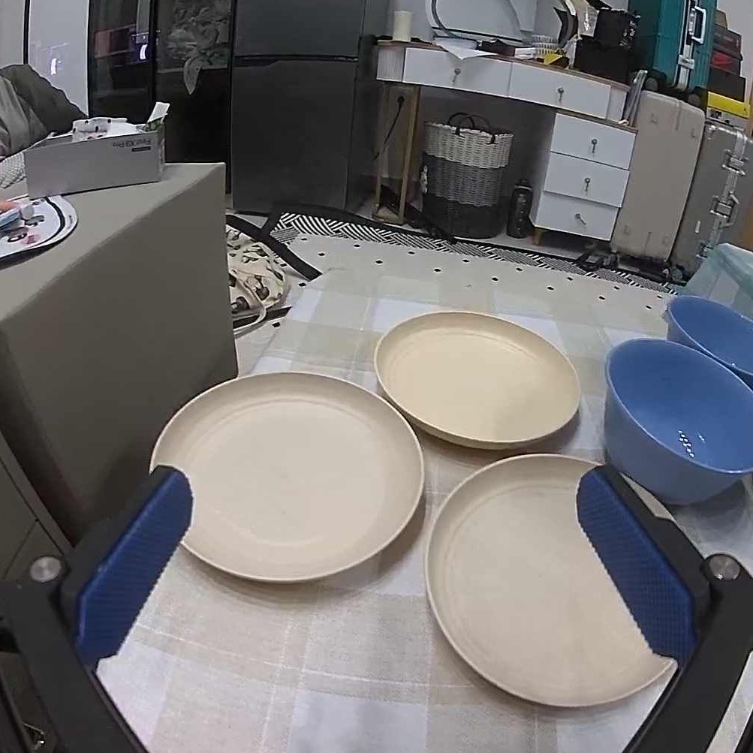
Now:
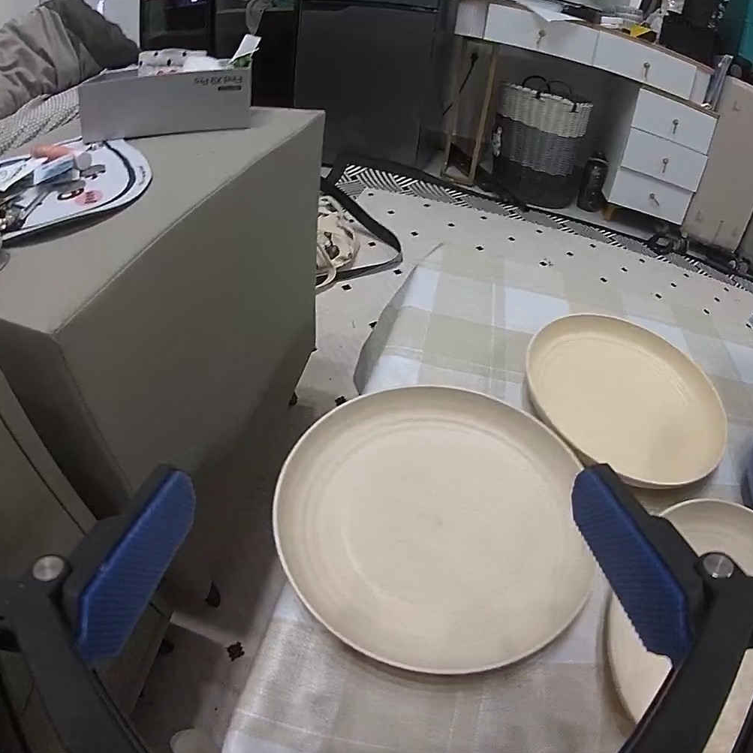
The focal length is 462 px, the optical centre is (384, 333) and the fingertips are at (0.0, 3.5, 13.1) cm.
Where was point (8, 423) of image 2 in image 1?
out of view
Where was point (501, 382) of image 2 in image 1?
[361, 372]
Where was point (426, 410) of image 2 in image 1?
[285, 392]
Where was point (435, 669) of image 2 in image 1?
[265, 577]
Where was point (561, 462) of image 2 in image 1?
[395, 425]
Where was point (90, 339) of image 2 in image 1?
[28, 333]
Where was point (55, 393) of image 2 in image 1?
[0, 372]
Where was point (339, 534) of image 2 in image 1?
[204, 484]
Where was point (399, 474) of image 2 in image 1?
[257, 440]
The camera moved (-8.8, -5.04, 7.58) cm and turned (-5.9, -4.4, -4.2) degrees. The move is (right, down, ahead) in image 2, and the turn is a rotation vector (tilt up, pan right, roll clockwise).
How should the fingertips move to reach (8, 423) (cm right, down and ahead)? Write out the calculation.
Same point in image 1: out of view, so can't triangulate
Depth by eye: about 17.3 cm
Right of the camera: about -19.1 cm
Down from the camera: about 4.6 cm
From the fingertips = (right, down, depth) - fingertips = (-19.1, 4.6, 17.3) - (0.0, 3.5, 13.1) = (-19.1, 1.1, 4.2) cm
Between the fingers? no
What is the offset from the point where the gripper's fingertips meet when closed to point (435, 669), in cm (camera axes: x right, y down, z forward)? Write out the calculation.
Same point in image 1: (265, 577)
Lens distortion: too large to triangulate
Depth by eye: about 18.6 cm
Right of the camera: about 2.5 cm
Down from the camera: about 16.9 cm
From the fingertips = (right, down, depth) - fingertips = (2.5, 16.9, 18.6) - (0.0, 3.5, 13.1) = (2.5, 13.4, 5.5) cm
Between the fingers? no
